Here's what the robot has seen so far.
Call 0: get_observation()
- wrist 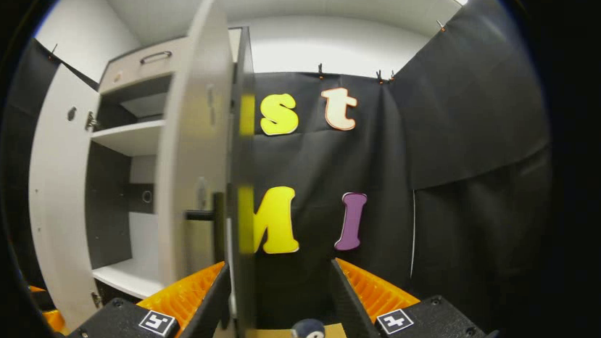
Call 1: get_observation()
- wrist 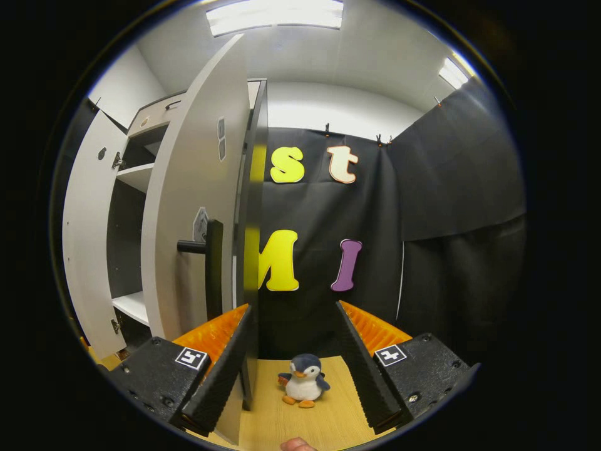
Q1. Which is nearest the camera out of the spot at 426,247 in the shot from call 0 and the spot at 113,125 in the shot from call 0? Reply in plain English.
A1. Should be the spot at 113,125 in the shot from call 0.

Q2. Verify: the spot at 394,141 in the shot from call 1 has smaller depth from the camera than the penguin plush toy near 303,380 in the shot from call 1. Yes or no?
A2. no

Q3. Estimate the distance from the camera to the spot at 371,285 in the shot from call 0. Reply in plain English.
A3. That's 106 mm.

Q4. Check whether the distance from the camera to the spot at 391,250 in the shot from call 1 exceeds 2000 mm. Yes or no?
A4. no

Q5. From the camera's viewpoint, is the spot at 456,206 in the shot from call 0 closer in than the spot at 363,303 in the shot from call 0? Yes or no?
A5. no

